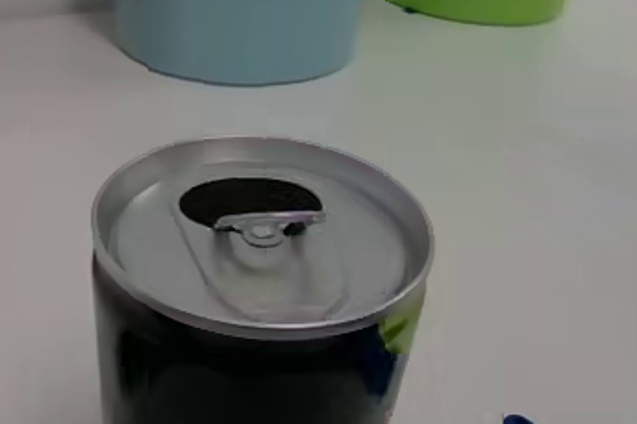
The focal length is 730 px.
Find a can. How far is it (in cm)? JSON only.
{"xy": [258, 421], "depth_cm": 10.0}
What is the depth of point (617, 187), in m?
0.338
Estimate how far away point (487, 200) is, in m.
0.323
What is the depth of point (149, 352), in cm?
10.0
